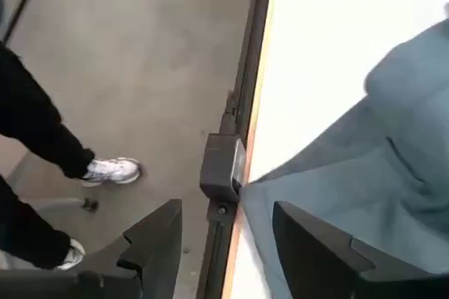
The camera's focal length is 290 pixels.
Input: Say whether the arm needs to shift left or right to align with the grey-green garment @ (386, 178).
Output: Right
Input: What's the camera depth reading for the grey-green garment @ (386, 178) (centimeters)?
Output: 22.4 centimetres
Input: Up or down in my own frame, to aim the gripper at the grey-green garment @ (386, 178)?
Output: Down
